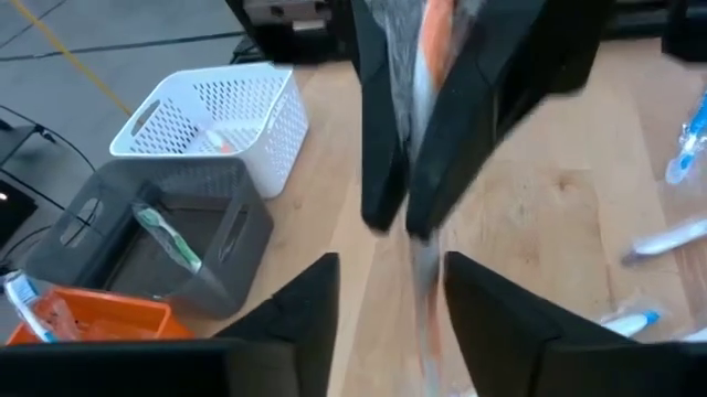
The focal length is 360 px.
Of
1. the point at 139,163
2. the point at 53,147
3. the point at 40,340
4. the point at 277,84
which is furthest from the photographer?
the point at 53,147

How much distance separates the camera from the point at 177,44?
111.27 inches

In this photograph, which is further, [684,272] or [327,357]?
[684,272]

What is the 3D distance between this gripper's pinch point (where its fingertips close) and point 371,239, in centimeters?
23.6

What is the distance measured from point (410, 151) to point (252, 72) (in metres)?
0.402

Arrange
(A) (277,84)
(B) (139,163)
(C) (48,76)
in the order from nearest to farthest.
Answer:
(B) (139,163)
(A) (277,84)
(C) (48,76)

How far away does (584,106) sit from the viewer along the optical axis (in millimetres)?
376

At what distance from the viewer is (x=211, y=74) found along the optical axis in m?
0.453

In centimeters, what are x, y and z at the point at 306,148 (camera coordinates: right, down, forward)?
(-6.2, -6.6, 44.4)

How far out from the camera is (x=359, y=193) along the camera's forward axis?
381mm

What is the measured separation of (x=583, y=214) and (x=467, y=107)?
0.285 meters

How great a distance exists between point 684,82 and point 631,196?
0.542ft

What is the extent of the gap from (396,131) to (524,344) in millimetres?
51

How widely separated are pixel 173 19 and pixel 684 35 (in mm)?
3848

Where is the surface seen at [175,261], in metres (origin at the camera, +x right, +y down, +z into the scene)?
(-0.198, 0.066, 0.389)

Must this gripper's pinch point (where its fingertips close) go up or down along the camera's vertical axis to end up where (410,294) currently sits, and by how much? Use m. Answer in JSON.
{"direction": "down", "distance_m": 0.060}

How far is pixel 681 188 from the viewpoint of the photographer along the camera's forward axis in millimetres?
298

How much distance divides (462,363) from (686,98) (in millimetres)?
344

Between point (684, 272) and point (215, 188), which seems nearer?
point (684, 272)

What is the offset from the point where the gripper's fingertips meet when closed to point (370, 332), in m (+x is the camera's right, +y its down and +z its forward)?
(0.001, 0.088, 0.183)

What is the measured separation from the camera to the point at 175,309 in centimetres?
29.3

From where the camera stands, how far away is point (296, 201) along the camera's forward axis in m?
0.397

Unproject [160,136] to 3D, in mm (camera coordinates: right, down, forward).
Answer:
(-249, -84, 453)

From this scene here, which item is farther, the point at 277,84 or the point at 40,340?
the point at 277,84

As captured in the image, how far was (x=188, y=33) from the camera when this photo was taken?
9.539 ft

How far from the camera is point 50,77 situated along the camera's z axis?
3058 mm

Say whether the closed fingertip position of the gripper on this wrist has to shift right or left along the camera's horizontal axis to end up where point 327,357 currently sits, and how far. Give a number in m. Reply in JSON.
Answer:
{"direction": "left", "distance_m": 0.017}
